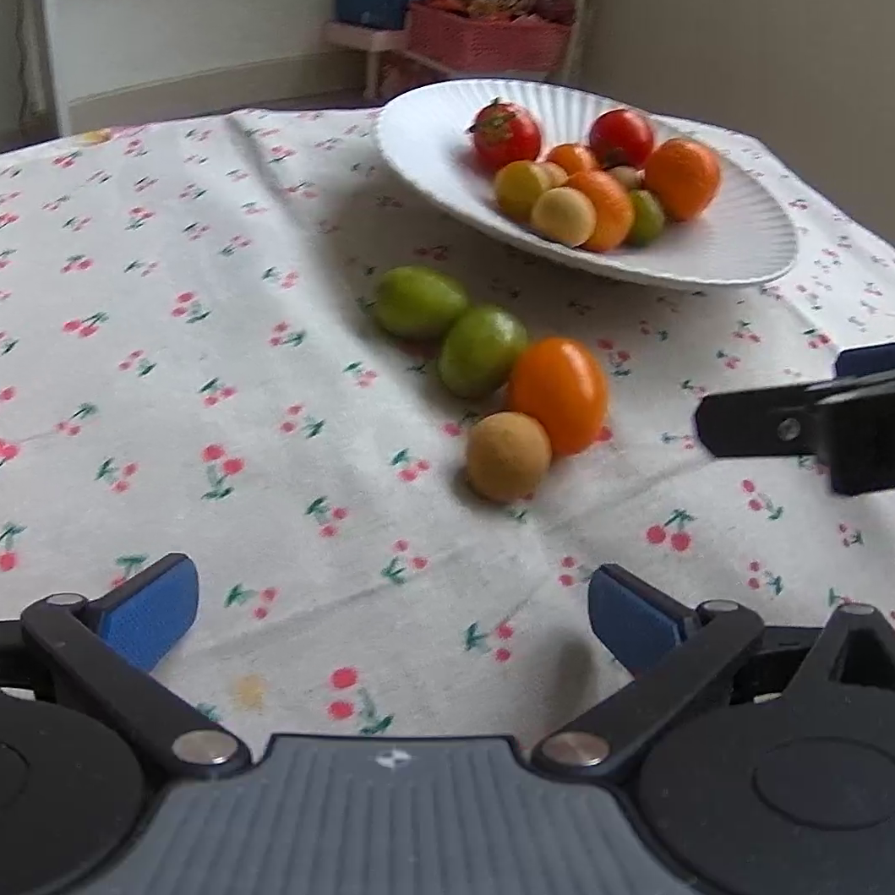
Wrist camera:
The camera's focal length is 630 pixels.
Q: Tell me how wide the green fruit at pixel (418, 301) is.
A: ~3.3 cm.
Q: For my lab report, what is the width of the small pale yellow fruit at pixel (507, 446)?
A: ~2.5 cm.
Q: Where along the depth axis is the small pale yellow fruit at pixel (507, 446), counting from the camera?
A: ~17.7 cm.
